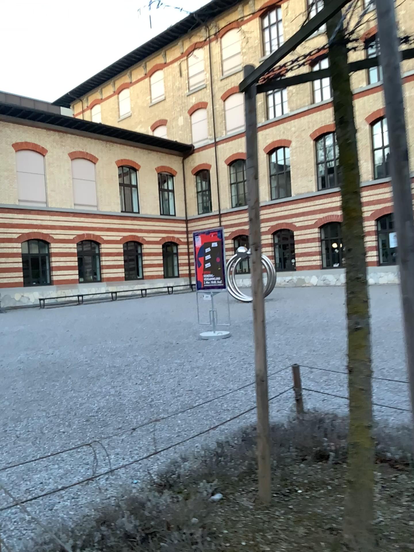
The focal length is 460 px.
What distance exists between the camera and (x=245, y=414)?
4.20 meters

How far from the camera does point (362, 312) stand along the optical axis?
6.76 feet

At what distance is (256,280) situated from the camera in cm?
255

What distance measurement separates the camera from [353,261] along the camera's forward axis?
2084 mm

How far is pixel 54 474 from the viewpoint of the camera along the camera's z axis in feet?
11.5

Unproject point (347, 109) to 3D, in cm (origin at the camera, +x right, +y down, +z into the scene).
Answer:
(66, -75, 214)

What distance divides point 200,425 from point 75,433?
3.97ft

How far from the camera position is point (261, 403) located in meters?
2.74

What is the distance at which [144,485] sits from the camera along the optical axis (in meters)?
2.87

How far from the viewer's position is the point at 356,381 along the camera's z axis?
2.20 meters

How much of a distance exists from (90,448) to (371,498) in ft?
8.61

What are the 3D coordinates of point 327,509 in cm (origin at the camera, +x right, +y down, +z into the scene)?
(69, 135, 260)

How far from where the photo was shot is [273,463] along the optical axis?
3152mm

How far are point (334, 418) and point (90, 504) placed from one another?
1.87 metres

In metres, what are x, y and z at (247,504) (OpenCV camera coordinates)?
(0.24, 1.34, 2.62)

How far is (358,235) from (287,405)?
97.4 inches
